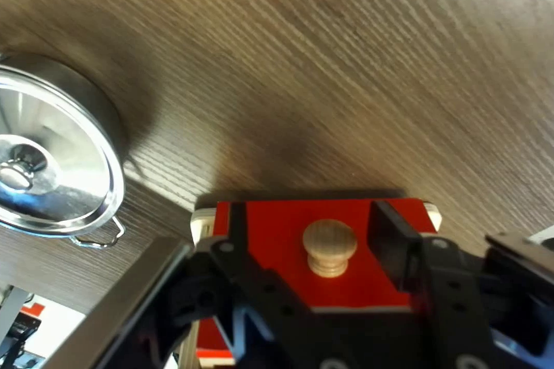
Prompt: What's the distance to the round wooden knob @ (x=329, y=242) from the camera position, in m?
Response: Looks like 0.178 m.

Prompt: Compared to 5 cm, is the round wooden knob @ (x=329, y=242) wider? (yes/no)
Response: no

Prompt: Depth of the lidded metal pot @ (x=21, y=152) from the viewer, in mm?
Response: That's 183 mm.

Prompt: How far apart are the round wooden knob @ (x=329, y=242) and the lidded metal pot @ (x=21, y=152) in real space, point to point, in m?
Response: Estimated: 0.153 m.

